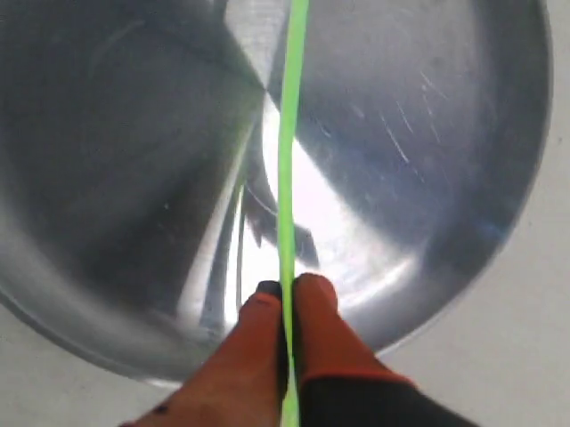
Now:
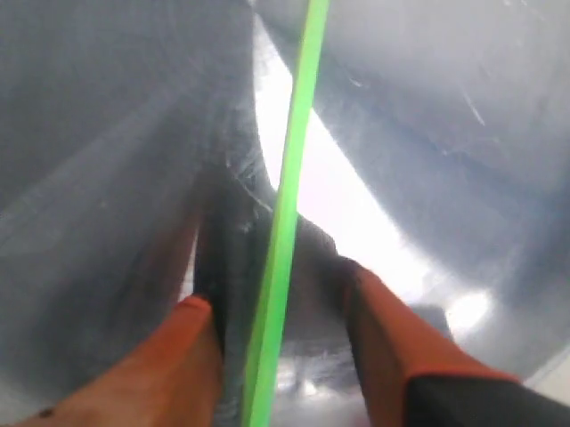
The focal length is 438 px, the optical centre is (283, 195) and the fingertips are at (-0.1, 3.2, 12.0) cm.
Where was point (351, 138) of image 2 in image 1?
[324, 168]
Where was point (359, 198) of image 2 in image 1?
[329, 203]
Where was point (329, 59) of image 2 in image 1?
[310, 119]
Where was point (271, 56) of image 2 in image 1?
[275, 115]
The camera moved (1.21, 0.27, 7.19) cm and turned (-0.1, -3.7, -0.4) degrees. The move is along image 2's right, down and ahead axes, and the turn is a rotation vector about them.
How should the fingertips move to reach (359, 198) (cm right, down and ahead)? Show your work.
In image 1: (329, 203)
Lens distortion: small
Corrected for the turn = (329, 203) rotated by (0.1, 3.7, 0.4) degrees = (358, 203)
Disparity in y = 203 - 198 = 5 px, too small to triangulate
Depth ≈ 12.3 cm
Right of the camera = (x - centre x) * depth / focal length = (359 - 283) * 12.3 / 438 = 2.1 cm
Down from the camera = (y - centre y) * depth / focal length = (198 - 195) * 12.3 / 438 = 0.1 cm
From the fingertips = (right, down, depth) - fingertips = (2.1, 0.1, 12.3) - (-0.1, 3.2, 12.0) = (2.2, -3.1, 0.3) cm
Between the fingers? no
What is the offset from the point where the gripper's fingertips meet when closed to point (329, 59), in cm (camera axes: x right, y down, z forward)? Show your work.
In image 1: (310, 119)
Lens distortion: small
Corrected for the turn = (310, 119) rotated by (0.1, 3.7, 0.4) degrees = (339, 118)
Disparity in y = 118 - 59 = 59 px
Pixels from centre = 118 - 195 = -77 px
Depth = (focal length * move down - pixels from centre * move ahead) / disparity = (438 * 0.27 - (-77) * 7.19) / 59 = (118.26 - (-553.63)) / 59 = 671.89 / 59 = 11.4 cm
Right of the camera = (x - centre x) * depth / focal length = (329 - 283) * 11.4 / 438 = 1.2 cm
Down from the camera = (y - centre y) * depth / focal length = (59 - 195) * 11.4 / 438 = -3.5 cm
From the fingertips = (right, down, depth) - fingertips = (1.2, -3.5, 11.4) - (-0.1, 3.2, 12.0) = (1.3, -6.7, -0.6) cm
Between the fingers? no
